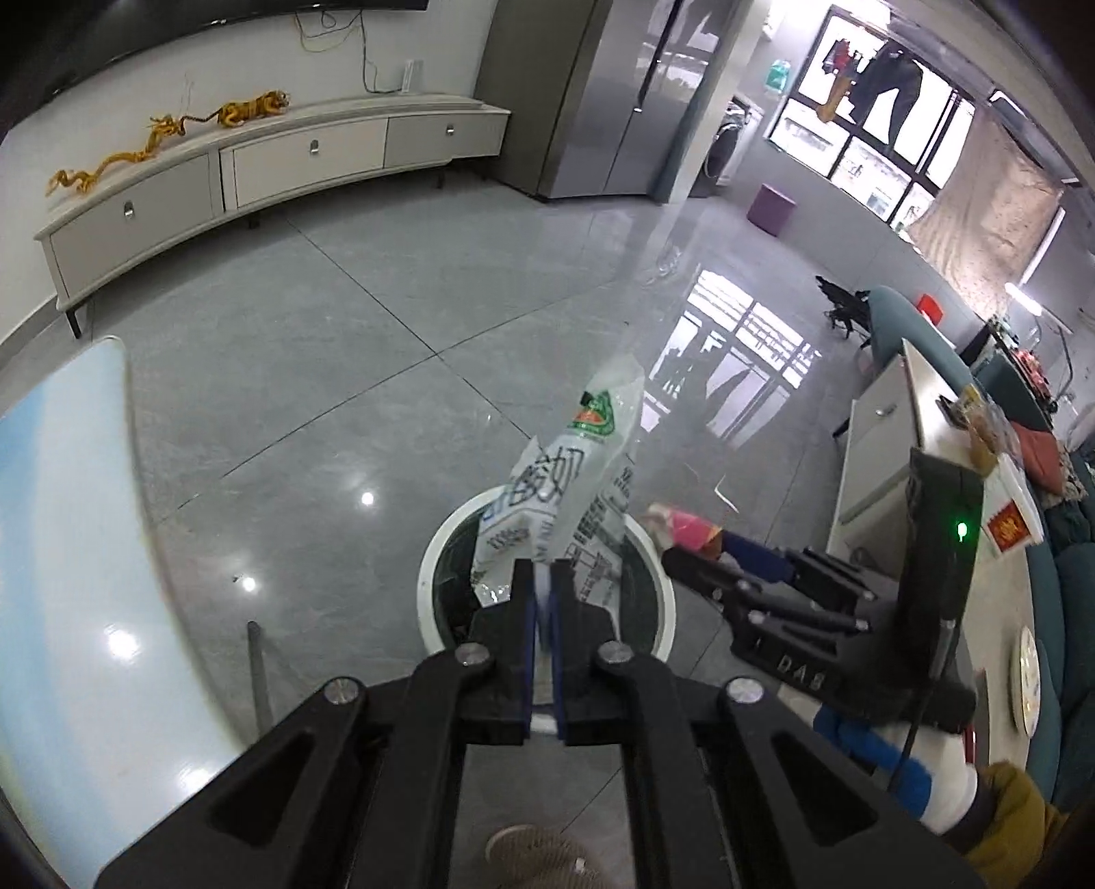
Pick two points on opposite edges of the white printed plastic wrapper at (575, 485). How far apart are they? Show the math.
Physical size ≈ 4.2 cm
Edges: (509, 478), (629, 491)
Size in pixels = √((629 − 509)² + (491 − 478)²) = 121 px
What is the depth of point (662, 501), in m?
0.801
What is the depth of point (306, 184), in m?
1.013
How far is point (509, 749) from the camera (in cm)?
48.4
